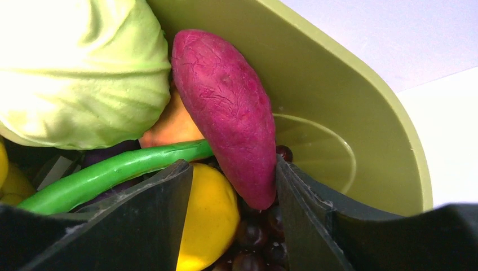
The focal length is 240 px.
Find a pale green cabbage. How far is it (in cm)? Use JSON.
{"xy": [79, 68], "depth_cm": 9.7}
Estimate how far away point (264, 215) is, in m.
0.16
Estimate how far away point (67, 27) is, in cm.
9.8
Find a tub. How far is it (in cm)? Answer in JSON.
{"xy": [349, 107], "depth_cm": 14.1}
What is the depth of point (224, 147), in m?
0.13
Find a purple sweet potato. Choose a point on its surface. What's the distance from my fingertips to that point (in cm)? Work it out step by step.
Where the fingertips would meet: at (233, 164), depth: about 14.9 cm
Purple sweet potato: at (231, 113), depth: about 12.7 cm
Ahead = object depth - fingertip depth = 12.7 - 14.9 = -2.2 cm
Right of the fingertips: about -0.1 cm
Down from the fingertips: about -2.9 cm
Distance = sqrt(ahead^2 + right^2 + down^2) = sqrt((-2.2)^2 + (-0.1)^2 + (-2.9)^2) = 3.6 cm
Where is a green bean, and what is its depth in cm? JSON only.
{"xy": [106, 175], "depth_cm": 14.1}
